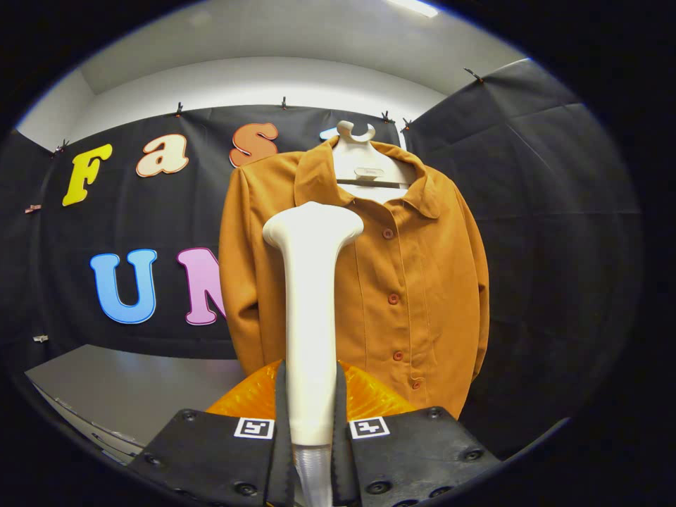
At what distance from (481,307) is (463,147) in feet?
2.733

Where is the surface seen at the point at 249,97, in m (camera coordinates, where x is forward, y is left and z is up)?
(0.856, 0.417, 0.933)

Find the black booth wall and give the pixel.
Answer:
[554,211]

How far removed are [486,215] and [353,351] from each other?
2.580 ft

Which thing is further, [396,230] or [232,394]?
[396,230]

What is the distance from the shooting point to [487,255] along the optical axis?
0.738 metres

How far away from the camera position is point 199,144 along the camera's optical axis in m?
0.739

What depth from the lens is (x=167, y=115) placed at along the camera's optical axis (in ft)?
2.167

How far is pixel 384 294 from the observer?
312mm

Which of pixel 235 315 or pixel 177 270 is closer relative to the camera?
pixel 235 315

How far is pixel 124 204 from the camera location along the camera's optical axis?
580mm

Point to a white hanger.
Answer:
(361, 166)

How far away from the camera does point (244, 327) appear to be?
25.2 cm

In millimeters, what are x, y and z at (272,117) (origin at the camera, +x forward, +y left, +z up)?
(882, 287, 743)

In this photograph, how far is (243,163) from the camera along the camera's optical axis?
0.812 metres

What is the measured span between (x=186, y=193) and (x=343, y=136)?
26.48 inches

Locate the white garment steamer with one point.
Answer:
(311, 309)

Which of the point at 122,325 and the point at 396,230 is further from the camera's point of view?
the point at 122,325

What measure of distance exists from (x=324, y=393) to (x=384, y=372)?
24.0 centimetres

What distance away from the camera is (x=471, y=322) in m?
0.351

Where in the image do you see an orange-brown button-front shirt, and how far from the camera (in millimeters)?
(413, 282), 327 millimeters
